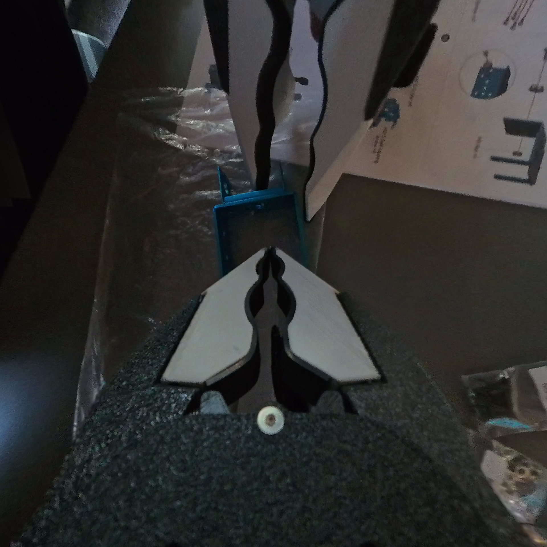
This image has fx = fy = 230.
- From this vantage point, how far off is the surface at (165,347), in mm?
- about 73 millimeters
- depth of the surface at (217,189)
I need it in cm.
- about 17.8 centimeters
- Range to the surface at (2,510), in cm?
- about 19.9 centimeters
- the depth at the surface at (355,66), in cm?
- about 9.3 centimeters
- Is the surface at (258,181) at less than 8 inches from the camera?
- yes
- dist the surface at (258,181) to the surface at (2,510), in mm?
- about 351 millimeters
